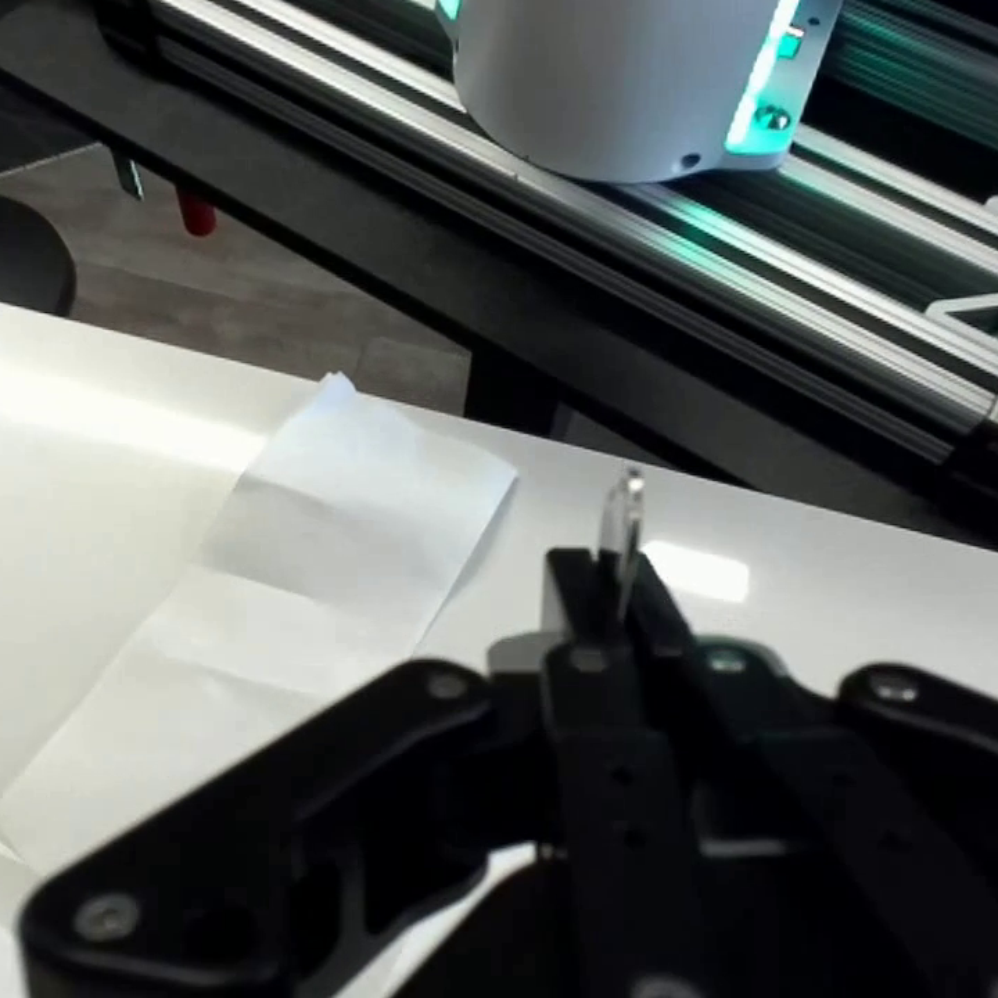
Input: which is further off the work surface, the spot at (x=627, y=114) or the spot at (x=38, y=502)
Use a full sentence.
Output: The one that's higher is the spot at (x=627, y=114).
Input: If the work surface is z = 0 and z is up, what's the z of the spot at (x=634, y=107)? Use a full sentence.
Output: Measured up from the work surface, the spot at (x=634, y=107) is at 3.1 centimeters.
